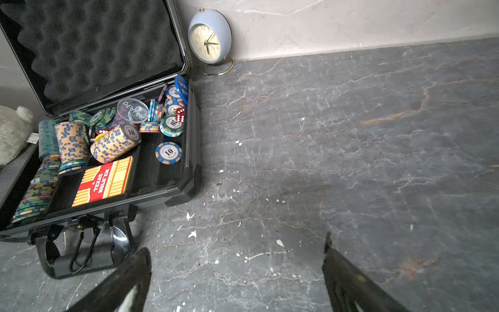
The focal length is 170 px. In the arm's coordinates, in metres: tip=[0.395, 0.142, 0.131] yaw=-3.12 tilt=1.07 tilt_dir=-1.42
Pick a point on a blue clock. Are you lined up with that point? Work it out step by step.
Blue clock: pixel (209, 37)
Spot straight below the gripper: (265, 270)
Offset right in the image ~ -0.079 m
Offset up in the image ~ 0.366 m
Image right, in the arm's axes = (cos(yaw), sin(yaw)) = (cos(-3.12), sin(-3.12)) = (-1.000, -0.022)
Image up, in the arm's axes = (-sin(yaw), cos(yaw)) = (0.022, -1.000)
Move = offset right * image right + offset up * image up = -0.079 * (-1.000, -0.022) + 0.366 * (0.022, -1.000) = (0.087, -0.364) m
Goal = tip + move = (0.395, 0.142) + (0.087, -0.364) = (0.482, -0.222) m
Distance to move = sqrt(0.087**2 + (-0.364)**2) = 0.374 m
Lined up (within 0.02 m)? 0.374 >= 0.02, so no
